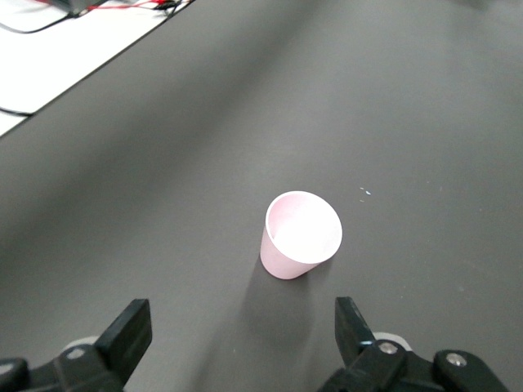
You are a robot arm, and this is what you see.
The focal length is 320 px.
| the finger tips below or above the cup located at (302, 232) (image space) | below |
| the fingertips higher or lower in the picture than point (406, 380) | higher |
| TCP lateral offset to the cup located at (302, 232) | 5 centimeters right |
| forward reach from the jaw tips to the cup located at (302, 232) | 20 centimeters |
